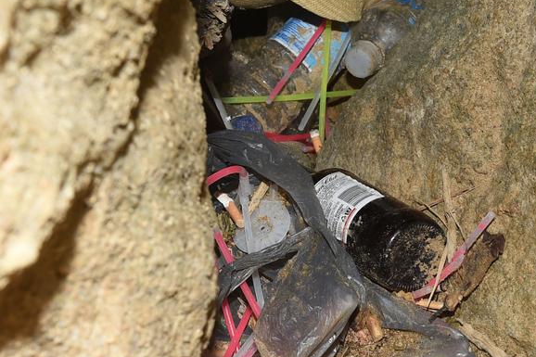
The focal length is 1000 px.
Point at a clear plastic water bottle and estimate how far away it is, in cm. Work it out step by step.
Pixel: (275, 70)
Edge pixels: (233, 127), (333, 23)
Apparent size = √((333 − 233)² + (127 − 23)²) = 144 px
Real size ≈ 13.4 cm
Distance = focal length × real size / apparent size = 1000 × 13.4 / 144 = 93.1 cm
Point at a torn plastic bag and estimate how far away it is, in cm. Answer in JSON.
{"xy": [296, 341], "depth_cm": 73.3}
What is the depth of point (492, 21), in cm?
73.5
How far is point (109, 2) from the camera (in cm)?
44.5
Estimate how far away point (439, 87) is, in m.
0.771
